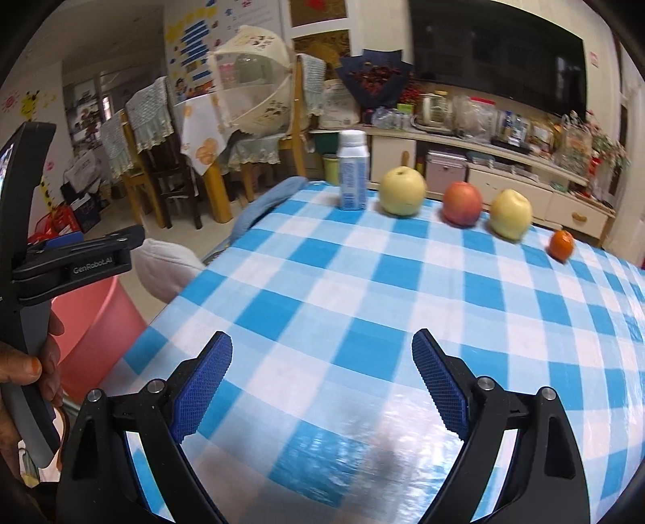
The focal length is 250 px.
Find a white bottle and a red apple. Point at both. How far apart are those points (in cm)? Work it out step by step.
White bottle: pixel (352, 153), depth ≈ 36.0 cm
Red apple: pixel (462, 199), depth ≈ 33.6 cm
Difference across the image ≈ 18.6 cm
Depth difference = 36.0 - 33.6 = 2.4 cm
Straight-line distance = sqrt(difference across the image^2 + depth difference^2) = sqrt(18.6^2 + 2.4^2) = 18.8 cm
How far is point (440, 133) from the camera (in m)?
1.103
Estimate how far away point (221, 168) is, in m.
1.386
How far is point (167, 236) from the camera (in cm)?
138.7
